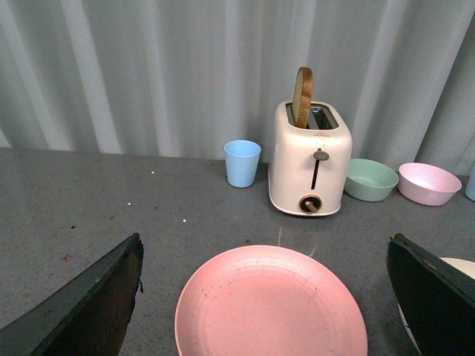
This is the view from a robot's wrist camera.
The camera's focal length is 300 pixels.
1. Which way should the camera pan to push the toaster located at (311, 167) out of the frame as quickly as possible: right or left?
left
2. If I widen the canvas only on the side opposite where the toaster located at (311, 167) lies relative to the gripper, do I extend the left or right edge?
left
